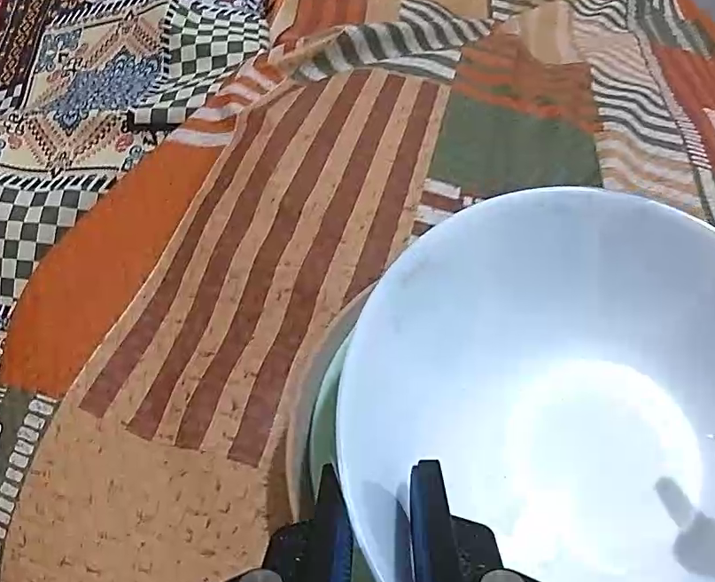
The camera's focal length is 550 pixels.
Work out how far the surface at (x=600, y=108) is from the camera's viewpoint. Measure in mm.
About 373 millimetres
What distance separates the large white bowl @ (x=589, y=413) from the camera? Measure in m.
About 0.153 metres
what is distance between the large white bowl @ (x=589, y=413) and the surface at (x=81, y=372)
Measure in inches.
About 8.0 inches
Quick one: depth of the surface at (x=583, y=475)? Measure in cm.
About 14.4 centimetres
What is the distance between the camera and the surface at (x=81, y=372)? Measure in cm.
About 21.6 centimetres
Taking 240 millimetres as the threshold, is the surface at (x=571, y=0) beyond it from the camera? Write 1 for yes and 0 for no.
1
